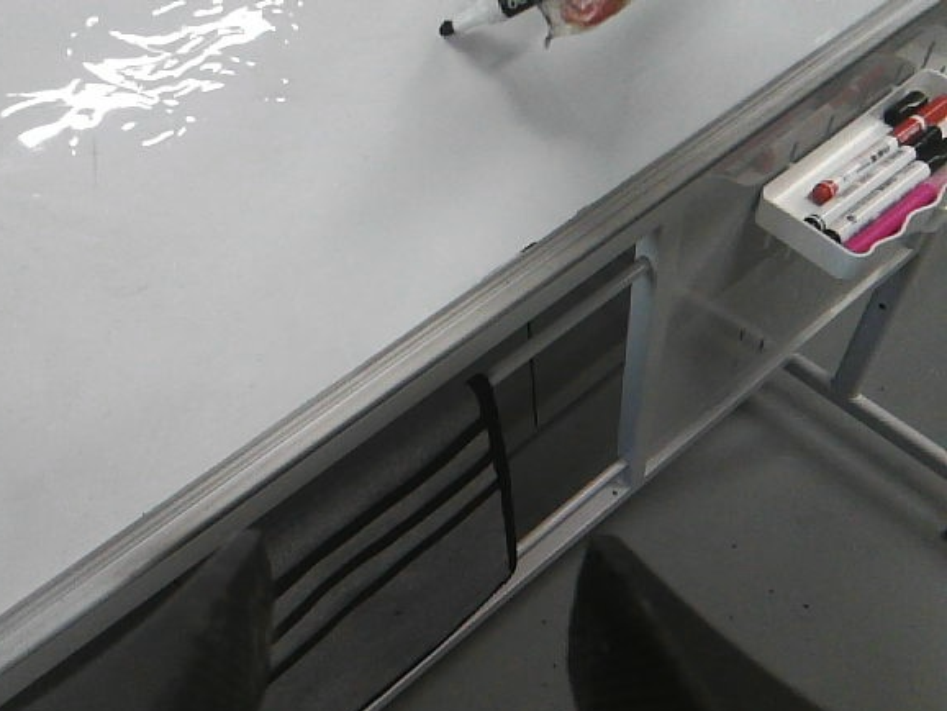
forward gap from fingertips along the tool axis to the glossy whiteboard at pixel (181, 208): 210 mm
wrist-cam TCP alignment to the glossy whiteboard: left: 88 mm / up: 18 mm
